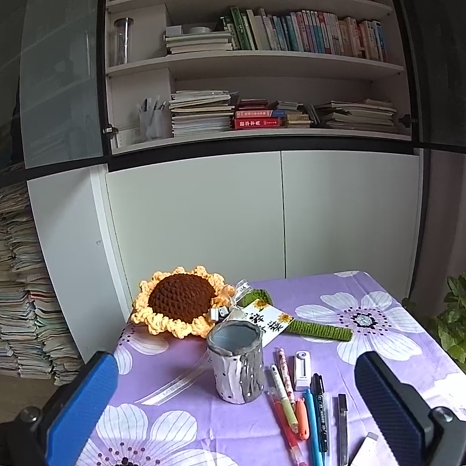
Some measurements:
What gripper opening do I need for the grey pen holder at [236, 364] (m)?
0.067 m
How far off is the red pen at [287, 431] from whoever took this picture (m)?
0.315 m
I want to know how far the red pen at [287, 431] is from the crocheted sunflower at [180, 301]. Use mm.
302 mm
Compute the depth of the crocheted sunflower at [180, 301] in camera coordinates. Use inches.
20.4 in
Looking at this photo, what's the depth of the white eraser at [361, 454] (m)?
0.260 m
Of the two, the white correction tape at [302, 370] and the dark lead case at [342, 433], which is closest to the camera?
the dark lead case
